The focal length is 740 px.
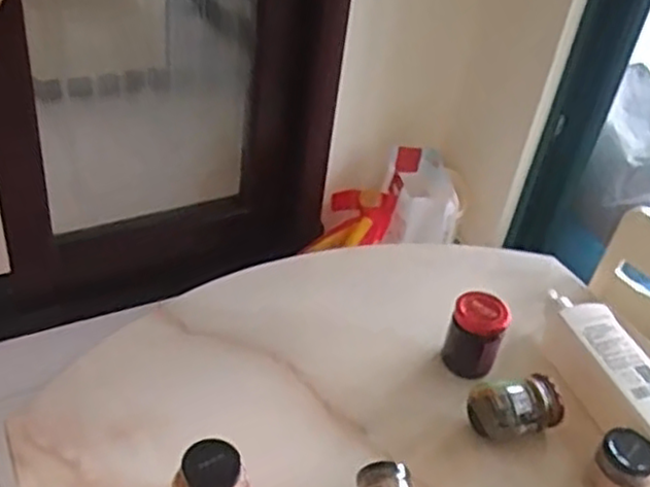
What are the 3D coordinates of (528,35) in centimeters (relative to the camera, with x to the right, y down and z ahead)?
(54.7, -55.9, 200.2)

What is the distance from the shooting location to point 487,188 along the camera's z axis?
2128 millimetres

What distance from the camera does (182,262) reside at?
196.1 centimetres

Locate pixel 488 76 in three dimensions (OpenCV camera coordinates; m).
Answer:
(0.458, -0.468, 2.087)

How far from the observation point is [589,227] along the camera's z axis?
2.130 m

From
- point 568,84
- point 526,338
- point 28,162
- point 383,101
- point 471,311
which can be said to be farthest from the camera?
point 383,101

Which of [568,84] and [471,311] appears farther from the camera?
[568,84]

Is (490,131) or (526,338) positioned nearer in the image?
(526,338)

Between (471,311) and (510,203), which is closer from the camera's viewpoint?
(471,311)

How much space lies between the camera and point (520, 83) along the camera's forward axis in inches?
80.91

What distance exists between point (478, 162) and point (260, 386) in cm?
142.6

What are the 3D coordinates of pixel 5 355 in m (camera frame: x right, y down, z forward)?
(-0.770, 0.271, 1.752)

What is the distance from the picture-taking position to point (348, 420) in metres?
0.893

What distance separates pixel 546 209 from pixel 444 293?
115.0 centimetres

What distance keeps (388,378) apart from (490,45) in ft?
4.497

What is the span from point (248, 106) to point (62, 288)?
775 millimetres

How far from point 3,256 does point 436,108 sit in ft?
4.138

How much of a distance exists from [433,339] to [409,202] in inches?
40.29

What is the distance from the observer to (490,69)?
6.822ft

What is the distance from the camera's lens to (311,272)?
108.0 cm

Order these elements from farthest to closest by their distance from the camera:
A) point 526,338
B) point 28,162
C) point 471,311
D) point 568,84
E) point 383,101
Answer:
point 383,101 > point 568,84 > point 28,162 > point 526,338 > point 471,311

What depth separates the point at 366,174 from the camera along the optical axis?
7.078 ft

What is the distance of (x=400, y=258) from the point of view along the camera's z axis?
3.654 ft
